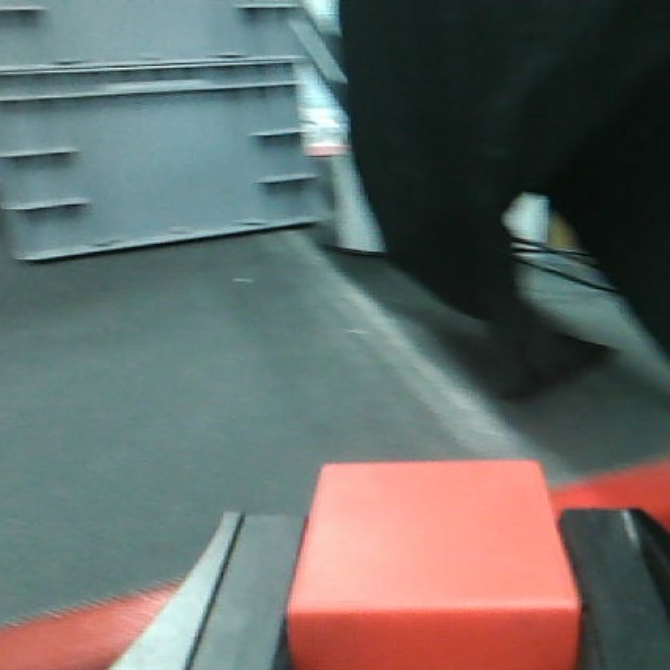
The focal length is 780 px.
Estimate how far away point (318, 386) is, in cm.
70.5
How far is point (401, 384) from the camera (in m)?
0.71
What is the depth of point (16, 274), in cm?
100.5
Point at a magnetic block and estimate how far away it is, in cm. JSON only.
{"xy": [433, 612], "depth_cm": 8.5}
